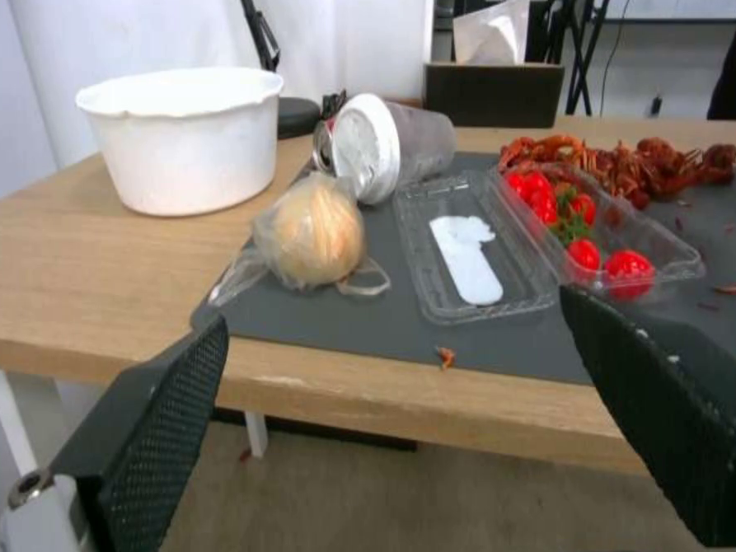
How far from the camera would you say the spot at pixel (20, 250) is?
38.8 centimetres

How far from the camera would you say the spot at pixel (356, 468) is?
117.0 centimetres

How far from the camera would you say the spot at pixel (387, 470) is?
117.1 centimetres

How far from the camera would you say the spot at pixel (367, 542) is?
101.3 centimetres

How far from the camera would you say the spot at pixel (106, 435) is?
7.4 centimetres

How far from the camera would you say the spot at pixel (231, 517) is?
104.9 centimetres

